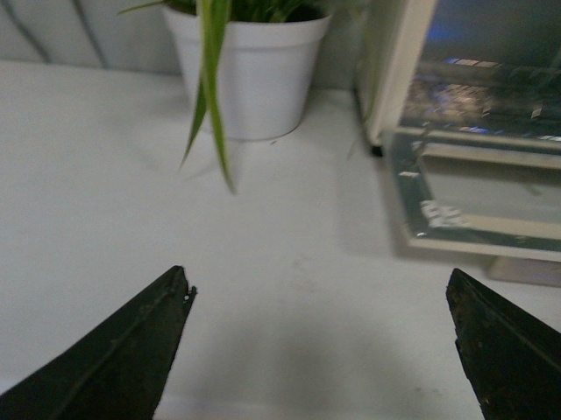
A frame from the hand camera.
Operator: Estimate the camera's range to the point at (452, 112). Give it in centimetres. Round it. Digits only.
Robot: 38
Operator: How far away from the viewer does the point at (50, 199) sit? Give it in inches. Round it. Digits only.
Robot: 12
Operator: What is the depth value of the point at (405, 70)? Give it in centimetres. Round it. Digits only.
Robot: 32
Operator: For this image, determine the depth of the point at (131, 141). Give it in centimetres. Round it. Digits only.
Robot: 40
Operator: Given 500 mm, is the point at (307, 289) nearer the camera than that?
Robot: yes
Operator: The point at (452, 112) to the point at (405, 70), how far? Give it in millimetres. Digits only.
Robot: 98
